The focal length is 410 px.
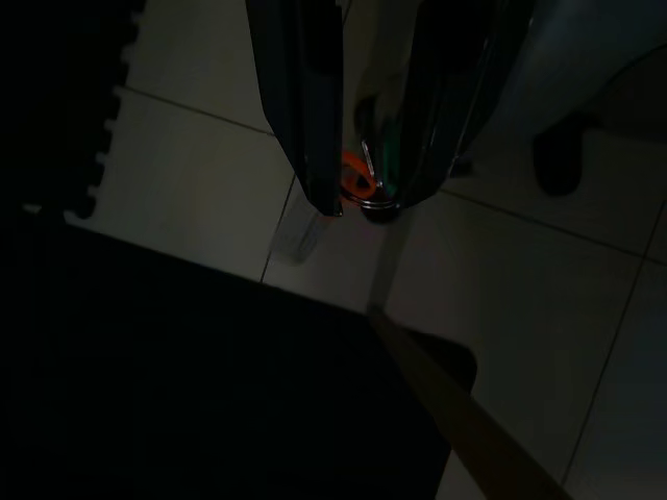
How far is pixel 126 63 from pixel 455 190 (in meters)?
0.576

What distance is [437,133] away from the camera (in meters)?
0.079

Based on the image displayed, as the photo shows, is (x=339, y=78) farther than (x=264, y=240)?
No

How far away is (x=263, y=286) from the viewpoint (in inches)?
26.65

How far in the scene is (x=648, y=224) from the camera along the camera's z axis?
0.673 m

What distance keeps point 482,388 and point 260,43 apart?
28.41 inches

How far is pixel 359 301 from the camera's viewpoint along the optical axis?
690mm

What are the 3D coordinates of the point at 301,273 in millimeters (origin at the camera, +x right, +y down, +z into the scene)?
(-56, 24, 690)

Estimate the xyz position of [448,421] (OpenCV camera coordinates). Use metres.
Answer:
(0.103, 0.147, 0.374)

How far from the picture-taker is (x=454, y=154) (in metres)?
0.085

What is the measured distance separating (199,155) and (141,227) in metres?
0.154

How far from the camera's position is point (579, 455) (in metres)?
0.703

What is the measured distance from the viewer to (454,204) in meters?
0.676

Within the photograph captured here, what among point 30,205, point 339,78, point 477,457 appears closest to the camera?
point 339,78

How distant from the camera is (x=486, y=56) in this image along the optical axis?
0.068 meters

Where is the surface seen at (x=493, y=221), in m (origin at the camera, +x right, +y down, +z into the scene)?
(0.258, -0.062, 0.675)

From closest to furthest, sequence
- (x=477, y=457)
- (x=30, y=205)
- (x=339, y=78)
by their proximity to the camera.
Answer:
(x=339, y=78), (x=477, y=457), (x=30, y=205)

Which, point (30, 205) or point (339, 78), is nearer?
point (339, 78)

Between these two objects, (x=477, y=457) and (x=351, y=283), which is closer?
(x=477, y=457)

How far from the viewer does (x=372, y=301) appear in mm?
690

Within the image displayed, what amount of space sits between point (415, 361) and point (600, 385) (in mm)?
429

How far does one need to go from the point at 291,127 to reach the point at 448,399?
37.3cm

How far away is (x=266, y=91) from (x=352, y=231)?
24.04 inches
